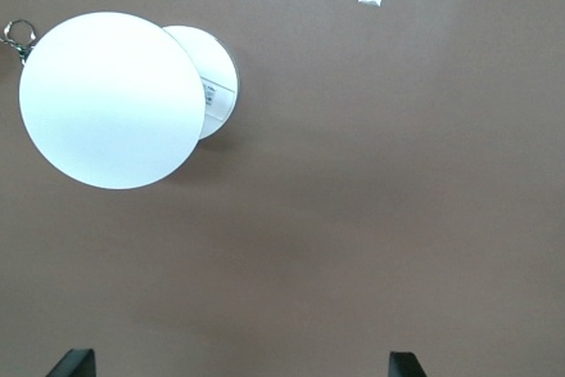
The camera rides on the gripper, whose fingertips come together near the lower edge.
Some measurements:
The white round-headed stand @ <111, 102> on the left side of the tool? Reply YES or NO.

YES

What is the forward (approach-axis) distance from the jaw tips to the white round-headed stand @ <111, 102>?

around 0.167 m

